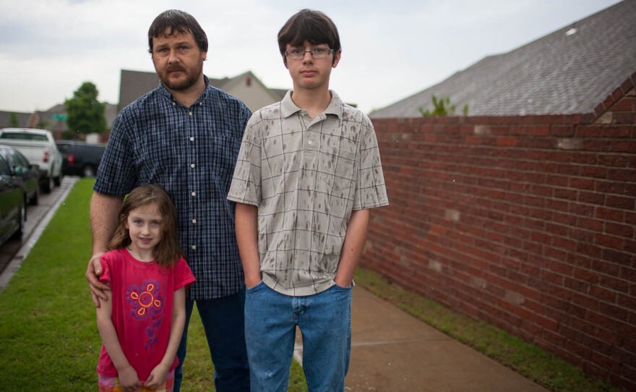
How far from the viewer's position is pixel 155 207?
241cm

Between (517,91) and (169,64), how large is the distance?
7.08 m

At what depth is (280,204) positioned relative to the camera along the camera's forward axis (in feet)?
7.16

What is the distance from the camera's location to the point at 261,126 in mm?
2213

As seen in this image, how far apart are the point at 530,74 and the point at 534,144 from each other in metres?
5.07

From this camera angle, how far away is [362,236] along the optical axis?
2.20 m

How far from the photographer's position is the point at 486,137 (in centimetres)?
507

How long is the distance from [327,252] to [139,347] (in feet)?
3.00

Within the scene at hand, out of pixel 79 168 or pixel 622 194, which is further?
pixel 79 168

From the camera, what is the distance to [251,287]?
2.18 m

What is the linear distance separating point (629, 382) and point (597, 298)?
1.83 feet

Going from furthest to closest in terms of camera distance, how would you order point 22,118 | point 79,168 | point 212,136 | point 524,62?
1. point 79,168
2. point 22,118
3. point 524,62
4. point 212,136

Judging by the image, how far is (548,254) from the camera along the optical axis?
171 inches

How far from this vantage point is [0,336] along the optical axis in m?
4.42

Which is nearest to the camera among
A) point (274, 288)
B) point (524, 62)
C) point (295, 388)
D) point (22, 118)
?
point (274, 288)

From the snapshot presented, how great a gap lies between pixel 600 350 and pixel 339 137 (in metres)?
2.79

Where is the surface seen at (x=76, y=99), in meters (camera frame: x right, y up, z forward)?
(-19.03, 7.62, 45.03)

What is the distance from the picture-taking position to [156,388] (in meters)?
2.44

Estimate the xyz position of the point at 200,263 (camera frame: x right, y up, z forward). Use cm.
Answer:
(-53, -30, 255)

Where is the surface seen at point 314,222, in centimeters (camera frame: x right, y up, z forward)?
(-2, -10, 216)

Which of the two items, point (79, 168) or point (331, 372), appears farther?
point (79, 168)

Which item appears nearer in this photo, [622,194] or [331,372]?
[331,372]

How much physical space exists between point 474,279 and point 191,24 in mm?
3681
